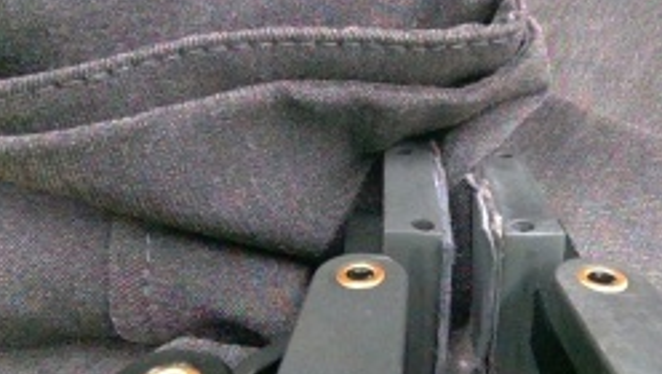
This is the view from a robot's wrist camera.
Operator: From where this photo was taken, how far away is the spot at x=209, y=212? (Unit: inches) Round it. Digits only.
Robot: 4
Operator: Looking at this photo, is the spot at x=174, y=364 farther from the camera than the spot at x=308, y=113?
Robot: no
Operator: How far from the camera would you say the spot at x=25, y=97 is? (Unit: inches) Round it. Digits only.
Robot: 4
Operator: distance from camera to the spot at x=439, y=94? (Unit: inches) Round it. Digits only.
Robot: 4
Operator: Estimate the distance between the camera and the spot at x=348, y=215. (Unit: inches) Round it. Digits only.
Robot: 4
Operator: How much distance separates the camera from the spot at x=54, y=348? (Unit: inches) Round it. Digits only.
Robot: 4
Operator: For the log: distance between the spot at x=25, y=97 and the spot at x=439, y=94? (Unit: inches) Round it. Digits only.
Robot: 3
